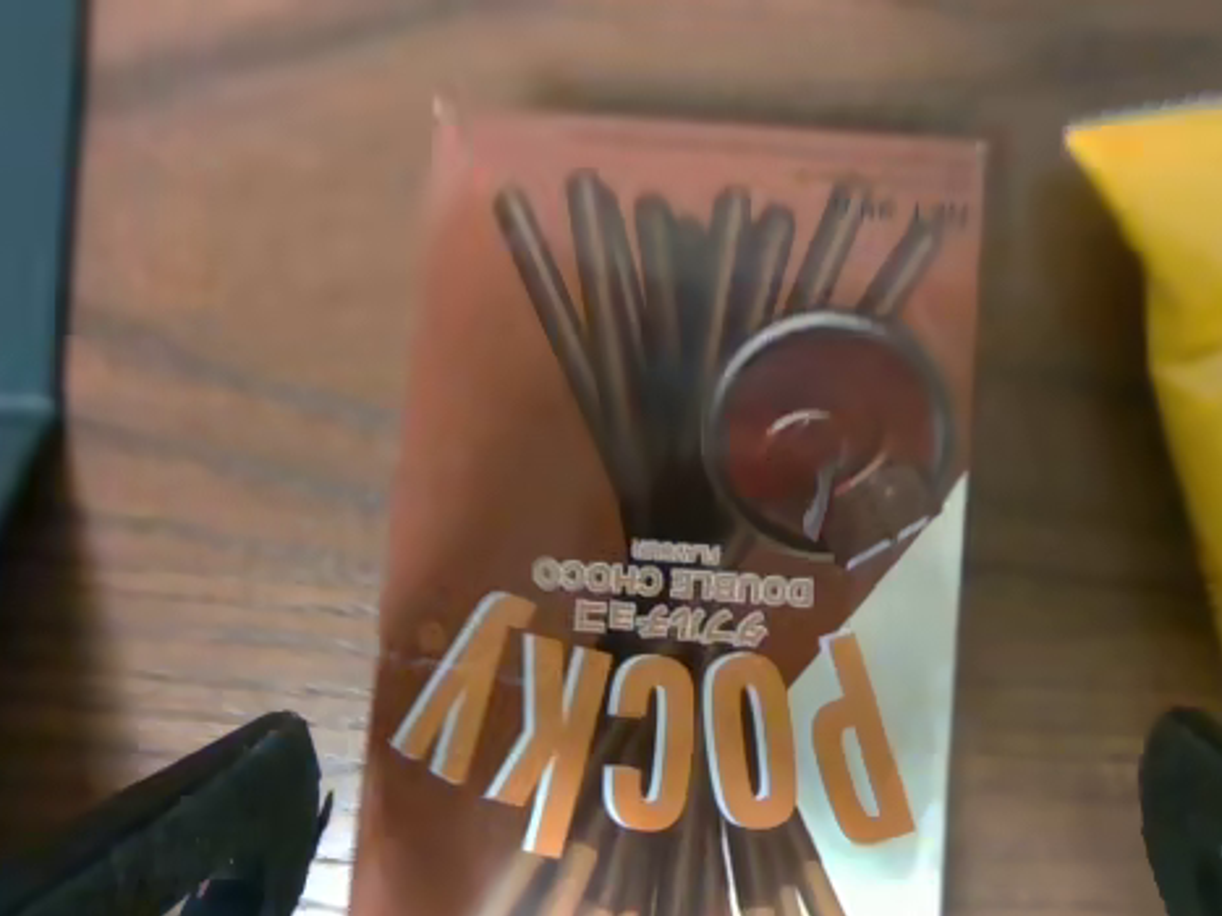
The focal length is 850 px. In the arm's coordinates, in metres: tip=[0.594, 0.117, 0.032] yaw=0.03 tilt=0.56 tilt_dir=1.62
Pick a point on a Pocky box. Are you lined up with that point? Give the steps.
Pocky box: at (702, 527)
Spot straight below the gripper: (716, 760)
Error right in the image ~ -0.002 m
Error up in the image ~ 0.029 m
Image right, in the arm's axes = (cos(yaw), sin(yaw)) = (cos(0.03), sin(0.03)) = (1.000, 0.030)
Image up, in the arm's axes = (-sin(yaw), cos(yaw)) = (-0.030, 1.000)
Move = error right * image right + error up * image up = -0.002 * (1.000, 0.030) + 0.029 * (-0.030, 1.000) = (-0.003, 0.029) m
New position = tip + move = (0.594, 0.117) + (-0.003, 0.029) = (0.591, 0.146) m
Distance to move = sqrt((-0.003)**2 + 0.029**2) = 0.029 m
Lined up (within 0.02 m)? 0.029 >= 0.02, so no
